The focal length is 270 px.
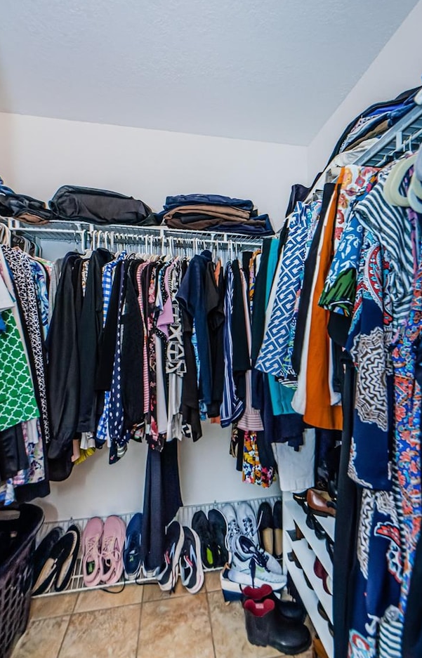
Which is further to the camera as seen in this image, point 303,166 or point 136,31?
point 303,166

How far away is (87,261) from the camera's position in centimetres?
113

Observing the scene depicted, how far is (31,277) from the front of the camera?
1.04 meters

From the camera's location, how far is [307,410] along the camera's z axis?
2.21 feet

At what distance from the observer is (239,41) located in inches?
42.0

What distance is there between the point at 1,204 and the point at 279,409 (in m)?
1.43

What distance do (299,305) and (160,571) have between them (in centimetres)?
151

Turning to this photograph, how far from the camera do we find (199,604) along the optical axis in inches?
47.7

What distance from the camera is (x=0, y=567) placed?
99 centimetres

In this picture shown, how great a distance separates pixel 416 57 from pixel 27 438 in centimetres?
190

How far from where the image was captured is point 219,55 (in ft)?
3.67

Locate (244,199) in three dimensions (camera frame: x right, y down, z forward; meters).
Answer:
(0.20, -0.77, 1.61)

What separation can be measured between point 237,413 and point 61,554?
1255mm

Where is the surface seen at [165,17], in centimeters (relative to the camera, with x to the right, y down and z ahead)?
(-16, -111, 99)

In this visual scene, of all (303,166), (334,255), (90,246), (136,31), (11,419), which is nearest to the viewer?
(334,255)

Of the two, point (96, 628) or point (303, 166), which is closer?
point (96, 628)

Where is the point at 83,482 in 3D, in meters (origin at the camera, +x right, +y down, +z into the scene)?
(-0.74, 0.89, 1.51)

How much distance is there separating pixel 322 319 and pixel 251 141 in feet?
4.70

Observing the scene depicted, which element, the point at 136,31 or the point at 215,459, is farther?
the point at 215,459

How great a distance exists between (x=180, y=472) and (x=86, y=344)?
1.03 meters

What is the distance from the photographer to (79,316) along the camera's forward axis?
1.07m

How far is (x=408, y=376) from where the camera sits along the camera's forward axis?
49 centimetres

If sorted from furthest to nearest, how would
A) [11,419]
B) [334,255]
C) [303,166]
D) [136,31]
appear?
[303,166]
[136,31]
[11,419]
[334,255]
